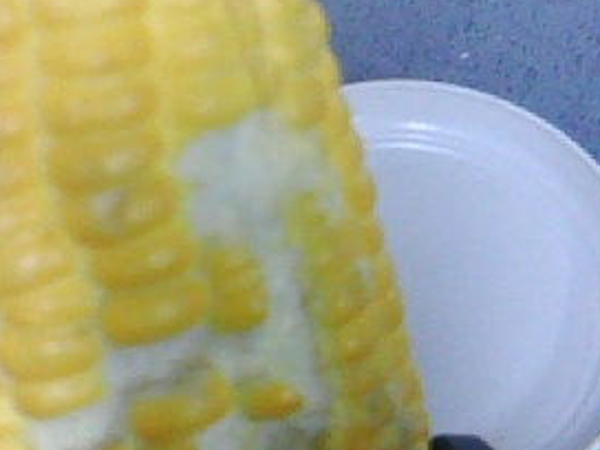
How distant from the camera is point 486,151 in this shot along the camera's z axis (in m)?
0.49

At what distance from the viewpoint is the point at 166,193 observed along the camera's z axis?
8.4 cm

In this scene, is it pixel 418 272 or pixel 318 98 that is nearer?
pixel 318 98

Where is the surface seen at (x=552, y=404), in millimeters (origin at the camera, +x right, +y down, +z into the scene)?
(99, 71, 439)

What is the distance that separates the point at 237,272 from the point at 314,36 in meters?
0.02

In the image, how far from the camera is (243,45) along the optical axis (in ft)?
0.28

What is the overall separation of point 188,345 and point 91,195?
0.048 ft

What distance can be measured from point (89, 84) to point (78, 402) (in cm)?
2.6

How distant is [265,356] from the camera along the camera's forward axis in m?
0.09

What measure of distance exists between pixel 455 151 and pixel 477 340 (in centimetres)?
9.0

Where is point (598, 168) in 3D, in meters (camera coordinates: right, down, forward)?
(0.126, -0.024, 0.476)

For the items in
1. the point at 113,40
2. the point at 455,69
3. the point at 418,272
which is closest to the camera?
the point at 113,40

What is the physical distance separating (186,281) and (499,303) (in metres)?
0.39

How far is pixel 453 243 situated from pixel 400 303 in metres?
0.38

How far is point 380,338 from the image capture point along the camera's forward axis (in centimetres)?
9.9

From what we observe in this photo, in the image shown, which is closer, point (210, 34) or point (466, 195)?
point (210, 34)

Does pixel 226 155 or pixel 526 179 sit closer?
pixel 226 155

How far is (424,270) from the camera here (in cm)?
47.6

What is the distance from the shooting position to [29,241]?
8.3cm

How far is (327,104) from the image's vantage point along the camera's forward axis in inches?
3.73

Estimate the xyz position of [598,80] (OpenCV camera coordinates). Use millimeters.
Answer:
(141, -68, 532)

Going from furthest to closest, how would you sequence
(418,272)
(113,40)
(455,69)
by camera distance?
1. (455,69)
2. (418,272)
3. (113,40)

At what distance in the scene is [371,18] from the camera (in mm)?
554
